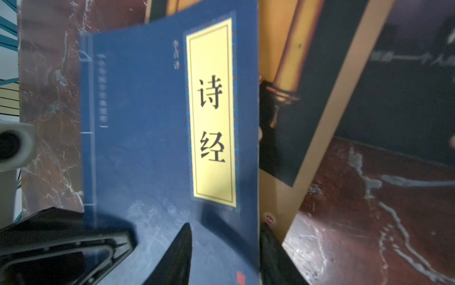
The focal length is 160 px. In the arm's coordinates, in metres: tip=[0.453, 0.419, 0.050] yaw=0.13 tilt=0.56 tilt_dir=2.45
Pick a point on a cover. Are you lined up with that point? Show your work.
Cover: pixel (147, 123)
Where the gripper would land: (224, 231)
Offset right in the picture ≈ -0.064 m
Offset up in the picture ≈ 0.060 m
Picture right, in the arm's axes = (cos(yaw), sin(yaw)) = (cos(0.13), sin(0.13)) = (0.992, 0.130)
Picture up, in the arm's axes = (-sin(yaw), cos(yaw)) = (-0.130, 0.992)
Move = offset right × picture right + offset up × picture up = -0.064 × (0.992, 0.130) + 0.060 × (-0.130, 0.992) = (-0.071, 0.051) m
Target = tip + move = (0.453, 0.419) + (-0.071, 0.051) = (0.382, 0.470) m
Length of the move = √((-0.071)² + 0.051²) = 0.087 m
Lined up (within 0.02 m)? 0.087 ≥ 0.02, so no
